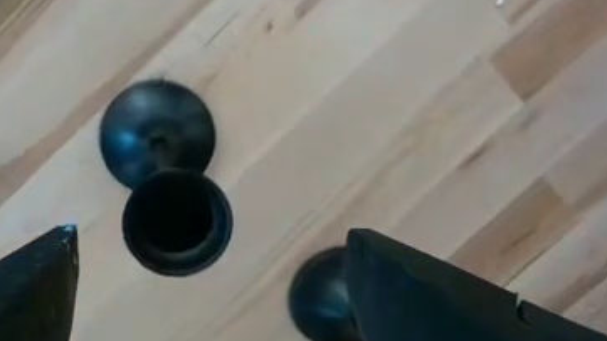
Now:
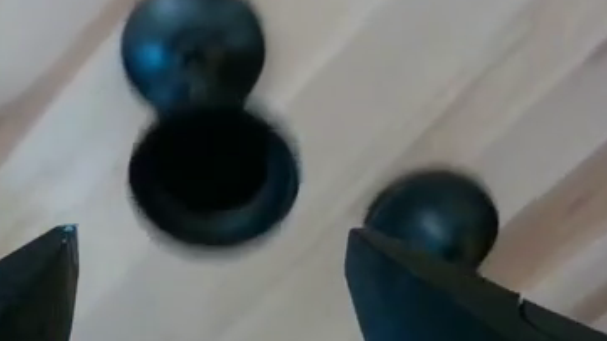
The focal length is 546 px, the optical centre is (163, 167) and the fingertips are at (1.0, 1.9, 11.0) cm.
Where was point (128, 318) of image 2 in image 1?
out of view
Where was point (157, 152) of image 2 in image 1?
[140, 205]
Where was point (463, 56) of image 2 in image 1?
[366, 158]
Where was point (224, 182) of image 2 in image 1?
[182, 229]
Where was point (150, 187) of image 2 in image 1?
[134, 228]
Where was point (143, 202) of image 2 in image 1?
[129, 238]
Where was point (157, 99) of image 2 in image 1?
[125, 174]
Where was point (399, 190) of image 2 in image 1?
[316, 262]
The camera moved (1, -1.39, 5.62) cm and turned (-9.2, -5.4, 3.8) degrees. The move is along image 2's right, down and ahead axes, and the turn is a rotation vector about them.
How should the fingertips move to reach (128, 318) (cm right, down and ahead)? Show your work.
Match in image 1: out of view, so can't triangulate
Depth by eye ≈ 31.8 cm
Right of the camera = (x − centre x) × depth / focal length = (128 − 163) × 31.8 / 546 = -2.0 cm
Down from the camera = (y − centre y) × depth / focal length = (318 − 167) × 31.8 / 546 = 8.8 cm
Offset = (right, down, depth) − fingertips = (-2.0, 8.8, 31.8) − (1.0, 1.9, 11.0) = (-3.0, 6.9, 20.8) cm
Would closing now pinch that exact spot? no
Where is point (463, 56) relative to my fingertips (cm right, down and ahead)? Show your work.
Match in image 1: (366, 158)
Lens distortion: small
Without the rotation = (366, 158) rotated by (9.2, 5.4, -3.8) degrees = (427, 51)
Disparity in x = 427 − 463 = -36 px
Pixels from centre = 427 − 163 = 264 px
Depth = (focal length × move right − pixels from centre × move ahead) / disparity = (546 × 1 − 264 × 5.62) / (-36) = (546 − 1483.68) / (-36) = -937.68 / (-36) = 26.0 cm
Right of the camera ≈ 14.5 cm
Down from the camera ≈ -5.4 cm
Offset = (right, down, depth) − fingertips = (14.5, -5.4, 26.0) − (1.0, 1.9, 11.0) = (13.5, -7.3, 15.0) cm
Would closing now pinch that exact spot? no
